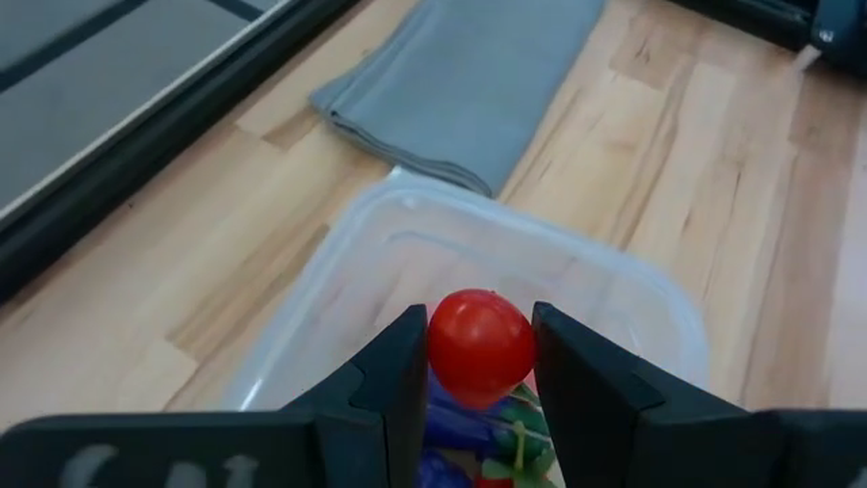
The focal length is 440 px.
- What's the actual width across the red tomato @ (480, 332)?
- 2.3 centimetres
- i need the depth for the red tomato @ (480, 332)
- 9.0 centimetres
